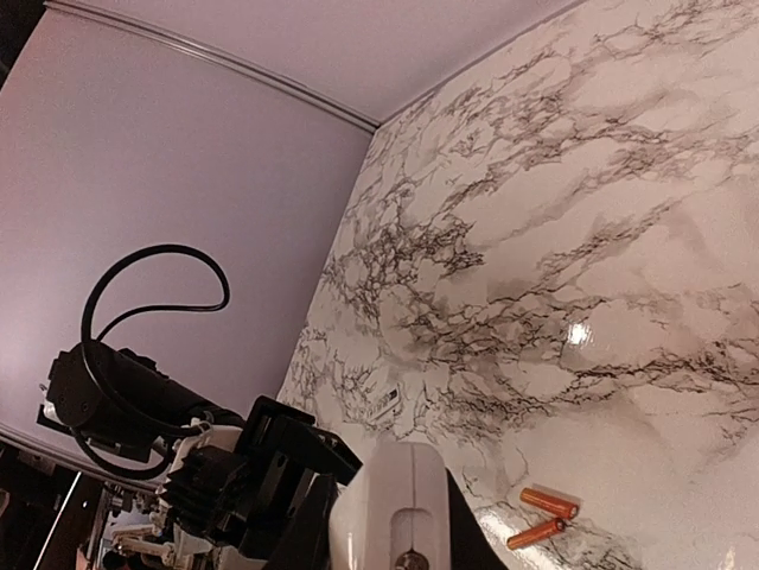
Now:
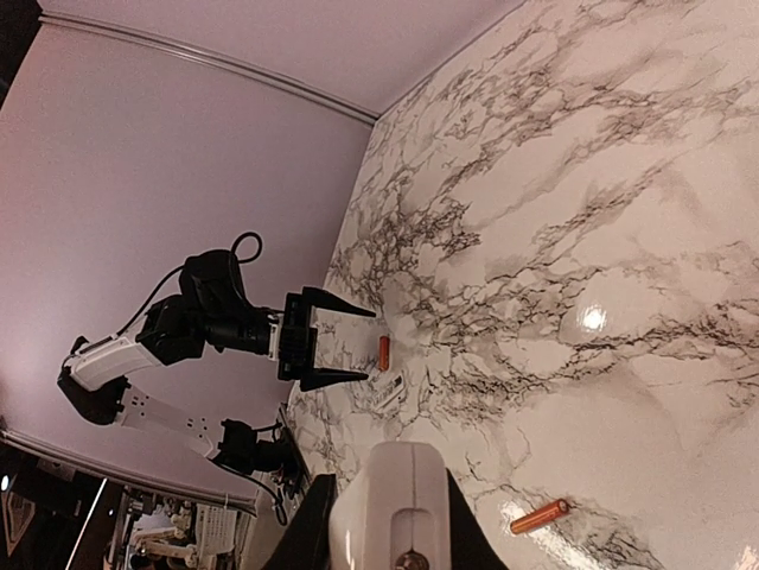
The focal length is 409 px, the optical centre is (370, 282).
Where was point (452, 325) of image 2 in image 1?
[451, 343]
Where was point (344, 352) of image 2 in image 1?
[336, 360]
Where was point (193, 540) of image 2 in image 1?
[171, 539]
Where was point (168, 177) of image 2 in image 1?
[165, 173]
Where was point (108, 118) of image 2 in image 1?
[108, 109]
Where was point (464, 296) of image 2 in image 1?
[465, 315]
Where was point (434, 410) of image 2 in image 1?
[431, 425]
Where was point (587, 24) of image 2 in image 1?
[602, 54]
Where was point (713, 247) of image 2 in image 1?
[715, 287]
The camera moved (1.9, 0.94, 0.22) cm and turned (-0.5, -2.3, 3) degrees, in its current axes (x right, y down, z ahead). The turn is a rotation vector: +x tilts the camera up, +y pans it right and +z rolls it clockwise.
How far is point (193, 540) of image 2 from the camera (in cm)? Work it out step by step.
In image 1: (171, 539)
Lens distortion: too large to triangulate
Depth by eye ~ 120.9 cm
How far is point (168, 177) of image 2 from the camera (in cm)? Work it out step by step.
In image 1: (165, 173)
Lens distortion: too large to triangulate
Depth by eye ~ 83.2 cm
